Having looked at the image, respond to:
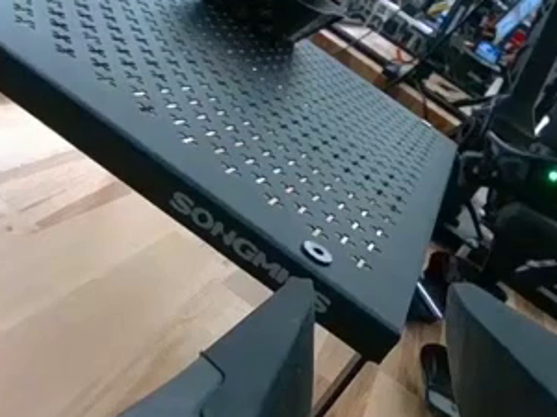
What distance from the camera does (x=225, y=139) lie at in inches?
7.73

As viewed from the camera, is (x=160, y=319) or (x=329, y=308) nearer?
(x=329, y=308)

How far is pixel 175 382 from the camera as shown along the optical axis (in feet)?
0.227

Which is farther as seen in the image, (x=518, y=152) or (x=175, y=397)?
(x=518, y=152)

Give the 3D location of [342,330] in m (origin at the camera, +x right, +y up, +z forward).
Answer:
(0.017, -0.032, 0.156)

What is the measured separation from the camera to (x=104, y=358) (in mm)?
311

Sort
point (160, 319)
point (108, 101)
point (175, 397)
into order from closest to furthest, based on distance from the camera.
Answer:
1. point (175, 397)
2. point (108, 101)
3. point (160, 319)

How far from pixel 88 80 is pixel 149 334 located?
195 millimetres

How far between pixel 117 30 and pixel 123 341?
0.549 ft

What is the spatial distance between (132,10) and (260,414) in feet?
0.780

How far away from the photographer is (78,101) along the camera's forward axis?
168mm

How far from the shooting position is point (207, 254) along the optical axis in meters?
0.438

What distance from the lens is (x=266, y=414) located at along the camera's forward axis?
0.063 m

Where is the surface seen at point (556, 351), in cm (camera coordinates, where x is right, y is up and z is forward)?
(3.6, -1.8, 7.4)

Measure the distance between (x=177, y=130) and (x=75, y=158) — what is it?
0.965 feet

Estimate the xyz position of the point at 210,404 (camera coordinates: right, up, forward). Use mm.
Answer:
(-7, -20, 63)

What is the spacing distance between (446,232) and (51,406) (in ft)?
1.822

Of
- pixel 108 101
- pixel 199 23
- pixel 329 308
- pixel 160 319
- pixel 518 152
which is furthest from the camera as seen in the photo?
pixel 518 152

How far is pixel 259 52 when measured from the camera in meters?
0.325

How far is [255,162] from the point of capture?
0.194 meters

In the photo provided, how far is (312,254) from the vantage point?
0.161m

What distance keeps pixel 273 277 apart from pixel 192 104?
0.256 ft

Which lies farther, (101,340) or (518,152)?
(518,152)
